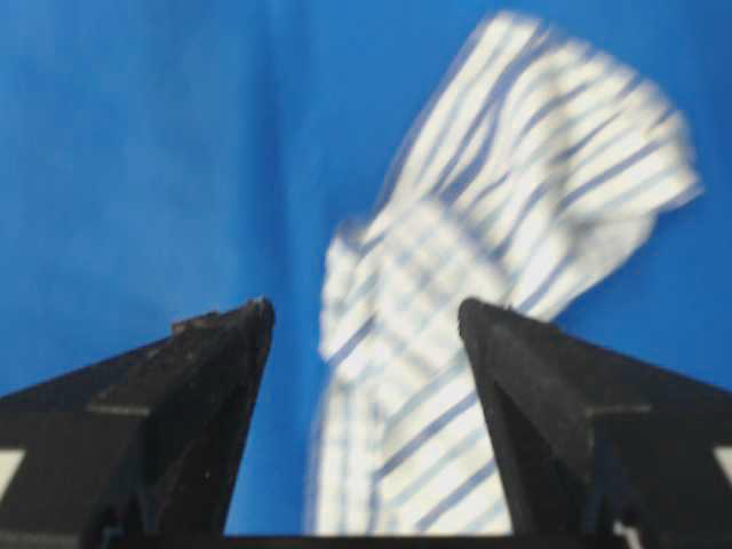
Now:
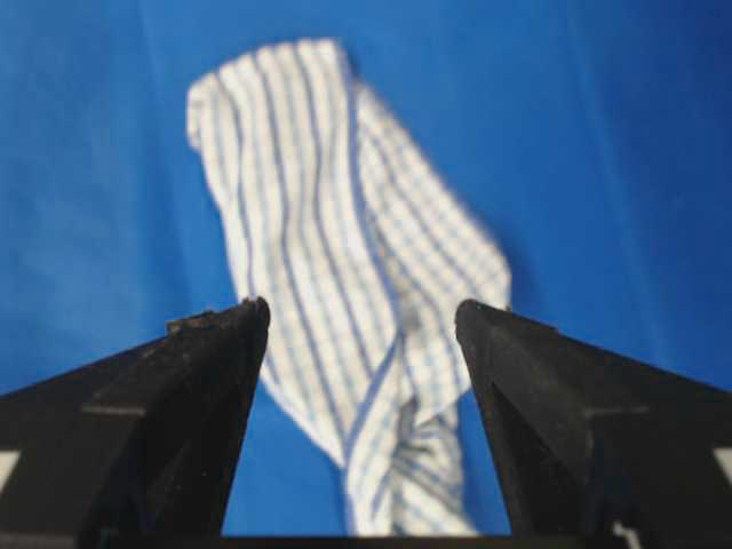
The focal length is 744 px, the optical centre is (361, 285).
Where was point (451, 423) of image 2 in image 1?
hidden
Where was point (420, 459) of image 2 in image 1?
hidden
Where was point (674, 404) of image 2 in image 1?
on the gripper
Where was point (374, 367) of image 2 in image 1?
hidden
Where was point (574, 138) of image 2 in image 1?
out of view
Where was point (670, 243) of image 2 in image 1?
out of view
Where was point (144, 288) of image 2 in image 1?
[240, 256]
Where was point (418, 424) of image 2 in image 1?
hidden
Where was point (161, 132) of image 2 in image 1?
[277, 70]
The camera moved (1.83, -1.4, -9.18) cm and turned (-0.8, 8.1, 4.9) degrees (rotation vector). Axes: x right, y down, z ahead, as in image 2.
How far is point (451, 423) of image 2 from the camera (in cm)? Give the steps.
Same point in image 1: hidden, so can't triangulate
Depth by eye ≈ 43.1 cm
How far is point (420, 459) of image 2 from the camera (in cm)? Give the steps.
Same point in image 1: hidden, so can't triangulate
Depth by eye ≈ 41.9 cm
